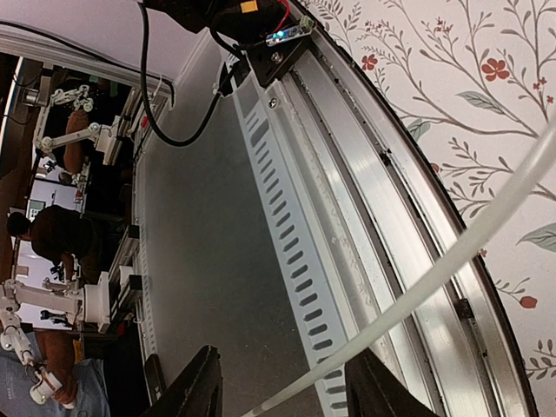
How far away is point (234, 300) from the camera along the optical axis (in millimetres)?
266

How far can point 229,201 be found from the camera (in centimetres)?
29.9

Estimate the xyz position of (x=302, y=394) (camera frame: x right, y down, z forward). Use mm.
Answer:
(17, 136, 184)

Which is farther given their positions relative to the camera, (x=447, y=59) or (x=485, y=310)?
(x=447, y=59)

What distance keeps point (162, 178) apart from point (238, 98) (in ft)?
0.785

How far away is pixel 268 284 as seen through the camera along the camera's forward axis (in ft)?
0.765

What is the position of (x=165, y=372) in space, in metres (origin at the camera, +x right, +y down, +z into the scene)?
(-0.175, 0.254, 0.384)

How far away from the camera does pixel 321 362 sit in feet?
0.579

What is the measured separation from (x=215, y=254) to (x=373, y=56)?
24.1 centimetres

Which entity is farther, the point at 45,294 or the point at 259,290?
the point at 45,294

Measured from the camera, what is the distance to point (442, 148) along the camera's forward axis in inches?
5.64

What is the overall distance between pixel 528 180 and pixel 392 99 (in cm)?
9.9

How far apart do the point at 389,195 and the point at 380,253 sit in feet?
0.113

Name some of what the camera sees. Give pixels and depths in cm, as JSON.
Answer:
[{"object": "white pole", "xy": [417, 291], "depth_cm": 13.9}]

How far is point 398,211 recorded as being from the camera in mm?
160

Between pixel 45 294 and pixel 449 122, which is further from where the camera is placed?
pixel 45 294

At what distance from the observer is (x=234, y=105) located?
0.326 meters

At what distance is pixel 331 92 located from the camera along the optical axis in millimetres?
215
